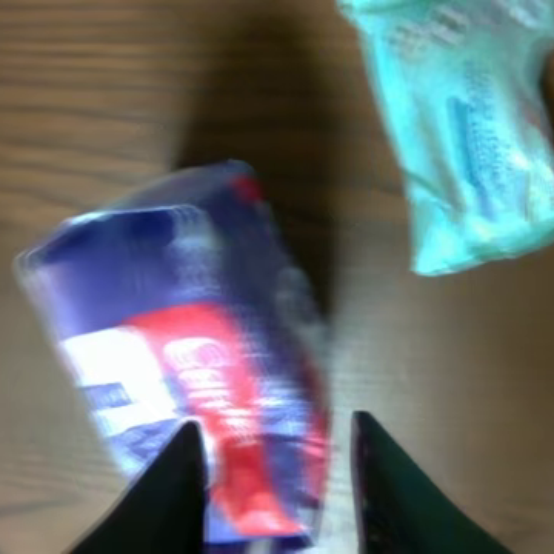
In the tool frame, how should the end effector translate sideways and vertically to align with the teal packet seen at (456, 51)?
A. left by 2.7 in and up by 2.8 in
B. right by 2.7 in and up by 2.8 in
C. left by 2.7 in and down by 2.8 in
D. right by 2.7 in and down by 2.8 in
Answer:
B
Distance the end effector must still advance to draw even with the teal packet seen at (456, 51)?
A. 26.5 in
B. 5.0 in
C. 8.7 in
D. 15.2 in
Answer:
B
